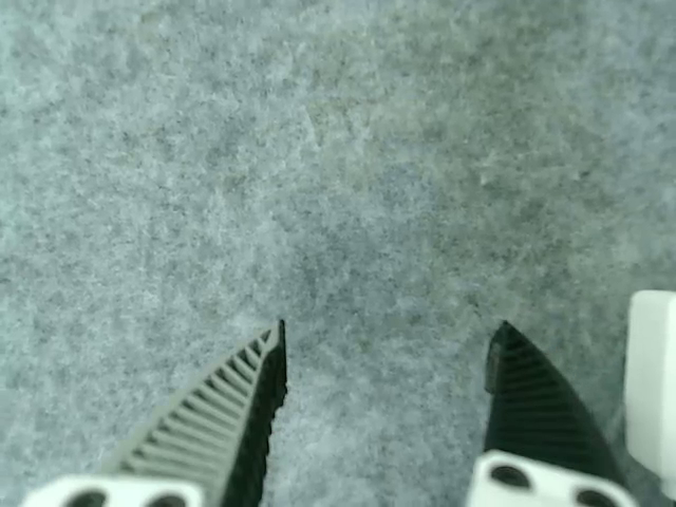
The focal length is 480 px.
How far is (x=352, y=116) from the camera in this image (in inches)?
5.46

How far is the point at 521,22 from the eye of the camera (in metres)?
0.137

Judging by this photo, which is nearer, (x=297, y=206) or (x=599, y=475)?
(x=599, y=475)

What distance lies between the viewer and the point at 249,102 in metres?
0.139

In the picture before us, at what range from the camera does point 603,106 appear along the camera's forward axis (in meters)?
0.138

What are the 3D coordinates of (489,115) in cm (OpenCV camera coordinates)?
(4.4, -4.0, 13.8)

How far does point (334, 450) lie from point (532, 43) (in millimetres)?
132

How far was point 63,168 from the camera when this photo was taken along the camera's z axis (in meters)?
0.140

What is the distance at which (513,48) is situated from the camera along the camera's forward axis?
13.7 centimetres

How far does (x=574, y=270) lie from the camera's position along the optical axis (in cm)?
14.1

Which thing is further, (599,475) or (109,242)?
(109,242)

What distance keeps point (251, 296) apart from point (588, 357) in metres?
0.102

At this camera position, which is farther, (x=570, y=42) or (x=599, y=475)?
(x=570, y=42)

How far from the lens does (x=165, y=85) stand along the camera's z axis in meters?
0.139

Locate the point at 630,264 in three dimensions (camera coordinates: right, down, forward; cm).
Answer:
(8.6, 0.3, 14.0)

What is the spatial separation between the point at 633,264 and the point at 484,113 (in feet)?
0.204

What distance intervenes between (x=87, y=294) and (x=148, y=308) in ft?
0.061

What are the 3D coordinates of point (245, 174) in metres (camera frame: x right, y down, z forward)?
(-0.026, -0.023, 0.140)

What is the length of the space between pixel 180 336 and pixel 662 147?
152 mm

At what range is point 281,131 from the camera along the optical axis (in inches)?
5.48

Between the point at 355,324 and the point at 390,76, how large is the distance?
0.240 feet
